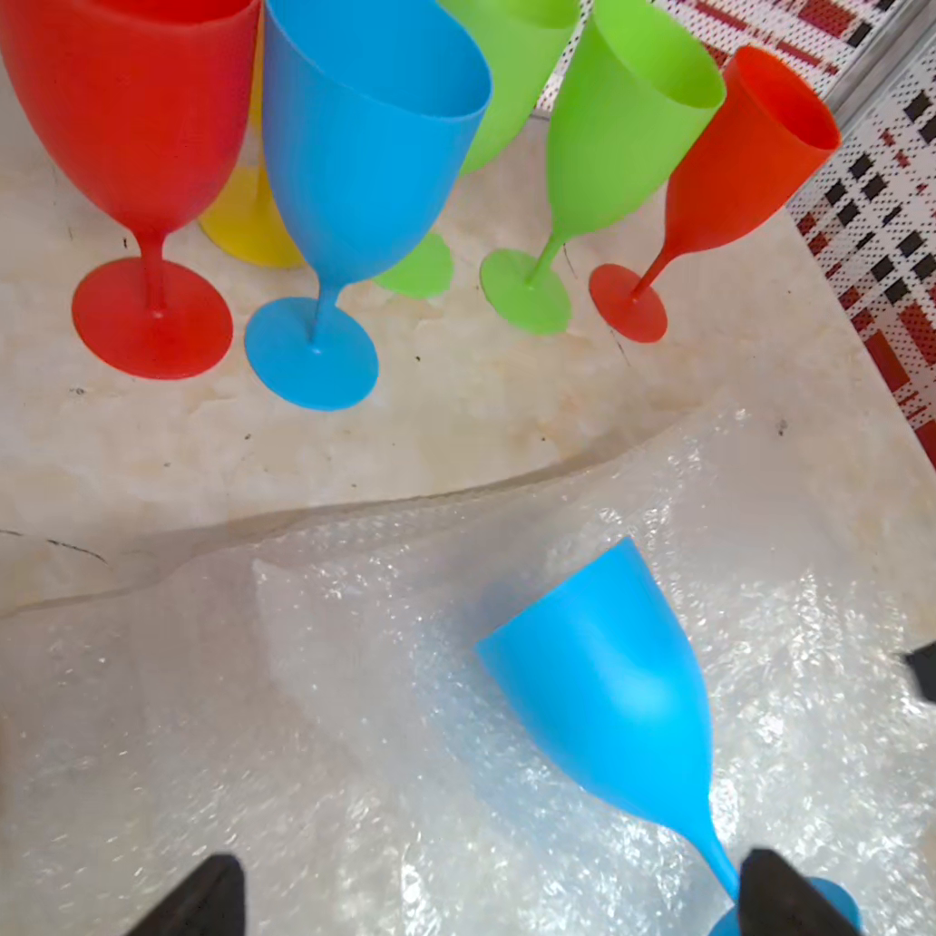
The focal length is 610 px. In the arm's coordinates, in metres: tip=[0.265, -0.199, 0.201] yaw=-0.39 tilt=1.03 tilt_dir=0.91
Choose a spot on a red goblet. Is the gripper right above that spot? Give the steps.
Red goblet: at (131, 73)
Spot straight below the gripper: (296, 894)
Offset right in the image ≈ -0.103 m
Offset up in the image ≈ 0.205 m
Image right, in the arm's axes = (cos(yaw), sin(yaw)) = (cos(-0.39), sin(-0.39)) = (0.925, -0.380)
Image up, in the arm's axes = (-sin(yaw), cos(yaw)) = (0.380, 0.925)
Move = offset right × image right + offset up × image up = -0.103 × (0.925, -0.380) + 0.205 × (0.380, 0.925) = (-0.017, 0.229) m
Target = tip + move = (0.265, -0.199) + (-0.017, 0.229) = (0.248, 0.030) m
Distance to move = √((-0.017)² + 0.229²) = 0.230 m
Lined up (within 0.02 m)? 0.230 ≥ 0.02, so no
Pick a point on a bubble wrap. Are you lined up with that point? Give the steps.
Bubble wrap: at (180, 700)
Spot straight below the gripper: (296, 894)
Offset right in the image ≈ -0.057 m
Offset up in the image ≈ 0.068 m
Image right, in the arm's axes = (cos(yaw), sin(yaw)) = (cos(-0.39), sin(-0.39)) = (0.925, -0.380)
Image up, in the arm's axes = (-sin(yaw), cos(yaw)) = (0.380, 0.925)
Move = offset right × image right + offset up × image up = -0.057 × (0.925, -0.380) + 0.068 × (0.380, 0.925) = (-0.027, 0.085) m
Target = tip + move = (0.265, -0.199) + (-0.027, 0.085) = (0.238, -0.114) m
Distance to move = √((-0.027)² + 0.085²) = 0.089 m
Lined up (within 0.02 m)? 0.089 ≥ 0.02, so no
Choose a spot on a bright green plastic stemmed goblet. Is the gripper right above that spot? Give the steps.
Bright green plastic stemmed goblet: at (645, 88)
Spot straight below the gripper: (296, 894)
Offset right in the image ≈ 0.093 m
Offset up in the image ≈ 0.323 m
Image right, in the arm's axes = (cos(yaw), sin(yaw)) = (cos(-0.39), sin(-0.39)) = (0.925, -0.380)
Image up, in the arm's axes = (-sin(yaw), cos(yaw)) = (0.380, 0.925)
Move = offset right × image right + offset up × image up = 0.093 × (0.925, -0.380) + 0.323 × (0.380, 0.925) = (0.209, 0.263) m
Target = tip + move = (0.265, -0.199) + (0.209, 0.263) = (0.474, 0.064) m
Distance to move = √(0.209² + 0.263²) = 0.336 m
Lined up (within 0.02 m)? 0.336 ≥ 0.02, so no
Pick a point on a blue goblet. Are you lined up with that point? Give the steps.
Blue goblet: at (348, 175)
Spot straight below the gripper: (296, 894)
Offset right in the image ≈ -0.035 m, after correcting for the viewing angle (in raw pixels, the point is right of the landing spot)
Offset up in the image ≈ 0.218 m
Image right, in the arm's axes = (cos(yaw), sin(yaw)) = (cos(-0.39), sin(-0.39)) = (0.925, -0.380)
Image up, in the arm's axes = (-sin(yaw), cos(yaw)) = (0.380, 0.925)
Move = offset right × image right + offset up × image up = -0.035 × (0.925, -0.380) + 0.218 × (0.380, 0.925) = (0.050, 0.215) m
Target = tip + move = (0.265, -0.199) + (0.050, 0.215) = (0.315, 0.016) m
Distance to move = √(0.050² + 0.215²) = 0.221 m
Lined up (within 0.02 m)? 0.221 ≥ 0.02, so no
